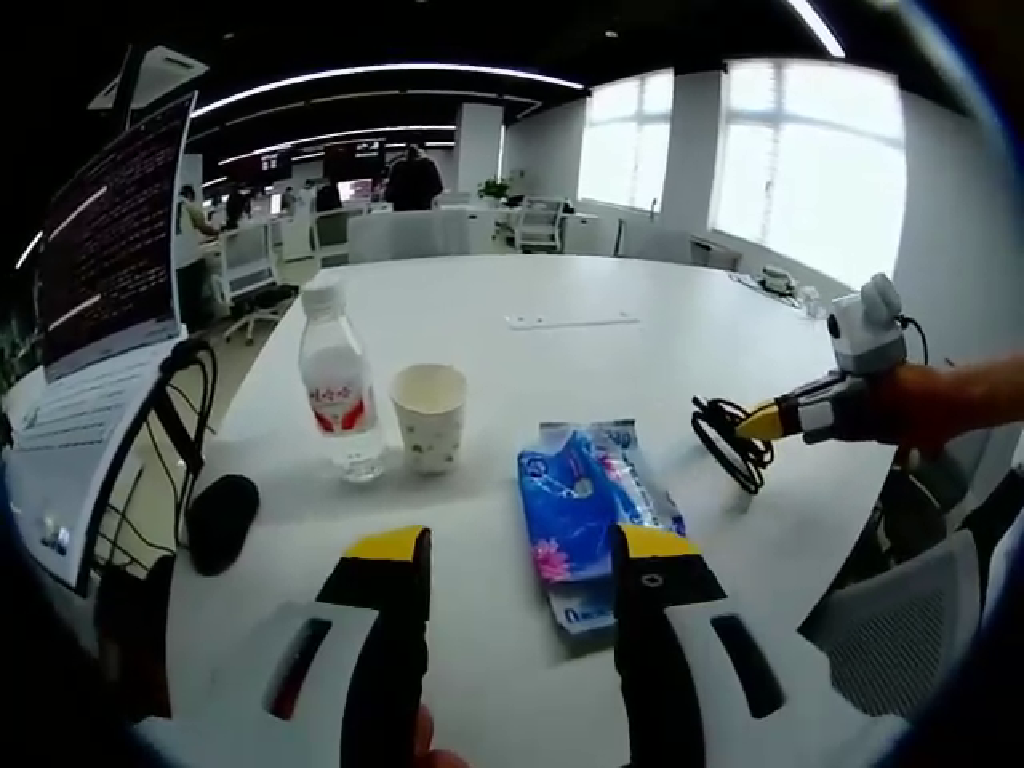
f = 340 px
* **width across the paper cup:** 5 cm
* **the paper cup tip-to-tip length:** 9 cm
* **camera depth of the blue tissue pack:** 26 cm
